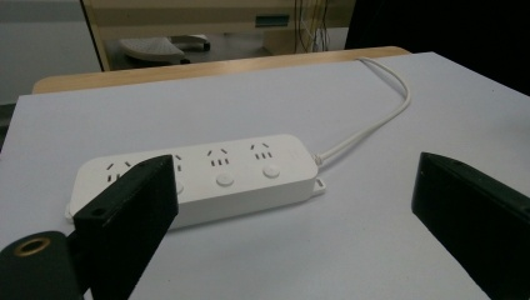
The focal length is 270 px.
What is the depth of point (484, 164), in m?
0.34
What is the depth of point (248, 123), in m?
0.35
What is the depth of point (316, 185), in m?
0.27
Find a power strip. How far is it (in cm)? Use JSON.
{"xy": [200, 179], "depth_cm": 22.8}
